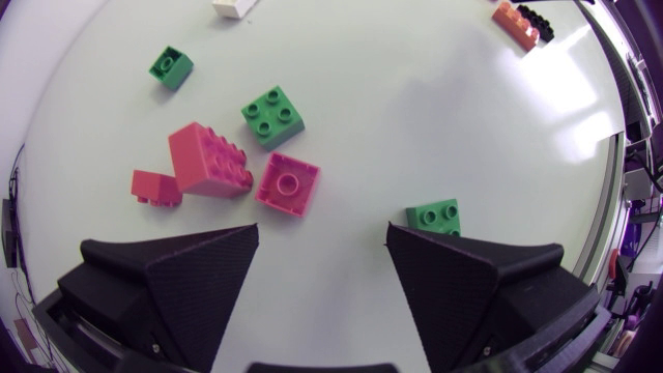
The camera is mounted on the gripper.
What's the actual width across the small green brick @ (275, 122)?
around 3.0 centimetres

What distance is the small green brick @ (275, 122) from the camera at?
around 14.8 centimetres

